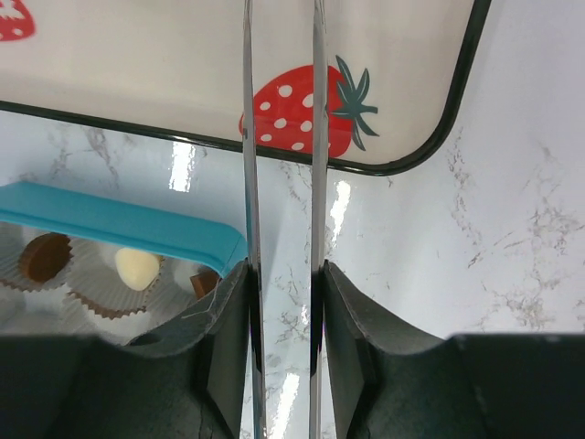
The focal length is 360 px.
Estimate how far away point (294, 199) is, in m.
0.249
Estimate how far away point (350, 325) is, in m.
0.084
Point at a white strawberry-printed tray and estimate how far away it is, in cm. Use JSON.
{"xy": [149, 66], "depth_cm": 22.2}
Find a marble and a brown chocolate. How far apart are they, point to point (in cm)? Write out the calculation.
Marble: pixel (466, 242), depth ≈ 25.3 cm
Brown chocolate: pixel (46, 256), depth ≈ 24.5 cm
Gap in the image plane ≈ 29.5 cm
Depth gap = 25.3 − 24.5 = 0.8 cm
Straight-line distance = √(gap in the image plane² + depth gap²) = √(29.5² + 0.8²) = 29.5 cm
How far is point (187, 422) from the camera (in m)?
0.063
